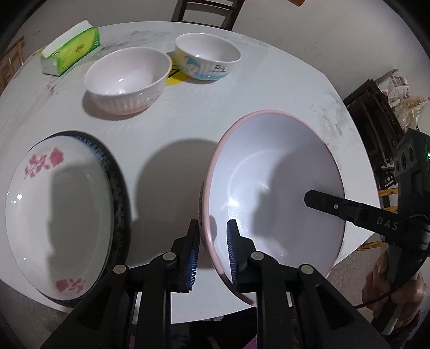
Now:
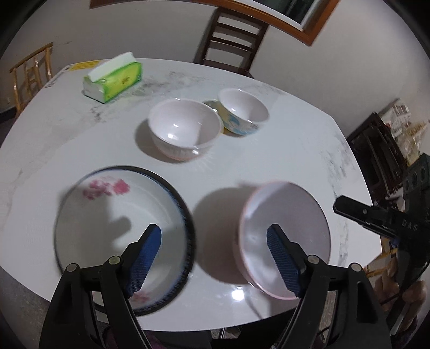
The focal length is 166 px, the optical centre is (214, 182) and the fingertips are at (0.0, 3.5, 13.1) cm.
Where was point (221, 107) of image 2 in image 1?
[177, 51]
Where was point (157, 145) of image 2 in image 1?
[96, 102]
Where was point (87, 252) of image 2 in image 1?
[33, 236]
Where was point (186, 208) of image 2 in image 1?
[118, 170]
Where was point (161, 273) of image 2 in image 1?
[90, 256]
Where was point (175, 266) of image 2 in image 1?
[101, 248]
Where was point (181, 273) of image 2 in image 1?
[108, 255]
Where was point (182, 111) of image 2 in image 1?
[125, 61]
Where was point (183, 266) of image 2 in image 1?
[110, 247]
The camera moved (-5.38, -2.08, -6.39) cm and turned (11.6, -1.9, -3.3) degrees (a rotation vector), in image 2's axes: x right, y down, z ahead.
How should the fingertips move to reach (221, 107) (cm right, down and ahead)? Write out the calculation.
Same point in image 1: (177, 51)
Lens distortion: too large to triangulate
Depth ≈ 29.4 cm
Right of the camera ≈ 1.3 cm
Down from the camera ≈ -14.3 cm
From the fingertips = (right, down, depth) - fingertips = (1.3, -14.3, 29.4) - (0.0, 3.5, 13.1) = (1.3, -17.8, 16.3) cm
If I closed now, would that point be between the fingertips? no
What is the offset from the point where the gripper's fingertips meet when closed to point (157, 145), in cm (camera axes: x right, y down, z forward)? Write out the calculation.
Same point in image 1: (96, 102)
Lens distortion: too large to triangulate
Depth ≈ 23.3 cm
Right of the camera ≈ -8.5 cm
Down from the camera ≈ -5.6 cm
From the fingertips = (right, down, depth) - fingertips = (-8.5, -5.6, 23.3) - (0.0, 3.5, 13.1) = (-8.5, -9.1, 10.2) cm
If I closed now, would that point be between the fingertips? no
